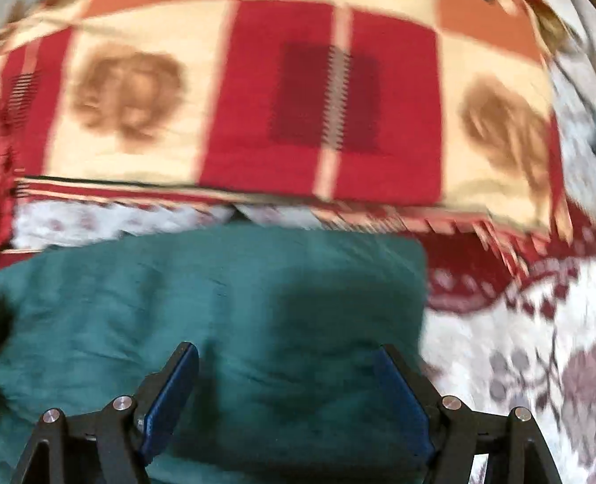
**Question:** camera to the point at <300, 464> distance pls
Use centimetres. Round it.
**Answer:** 10 cm

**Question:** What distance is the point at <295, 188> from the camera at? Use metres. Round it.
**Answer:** 0.29 m

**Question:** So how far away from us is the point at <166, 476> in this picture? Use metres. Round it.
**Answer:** 0.09 m

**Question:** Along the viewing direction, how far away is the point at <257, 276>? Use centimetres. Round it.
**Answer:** 16 cm

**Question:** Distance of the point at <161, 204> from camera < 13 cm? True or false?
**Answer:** false

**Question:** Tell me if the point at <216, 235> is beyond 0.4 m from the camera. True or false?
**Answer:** false

